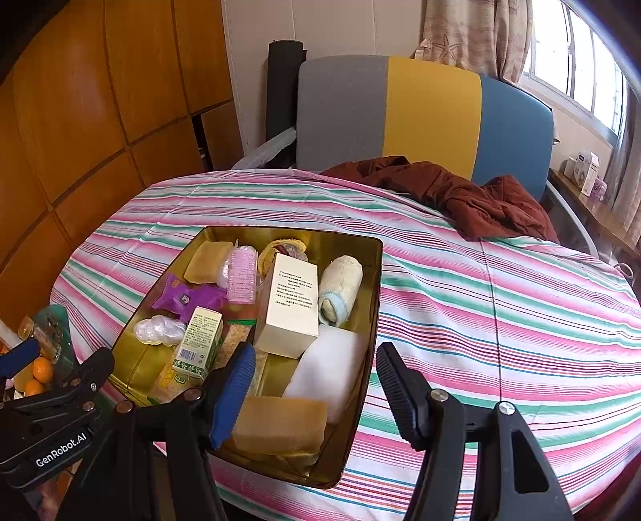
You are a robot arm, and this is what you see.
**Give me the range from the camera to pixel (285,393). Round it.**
The depth is 21 centimeters.

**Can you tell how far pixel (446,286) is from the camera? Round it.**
Its depth is about 31 centimeters.

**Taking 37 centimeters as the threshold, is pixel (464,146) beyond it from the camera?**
yes

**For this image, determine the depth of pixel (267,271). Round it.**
The depth is 30 centimeters.

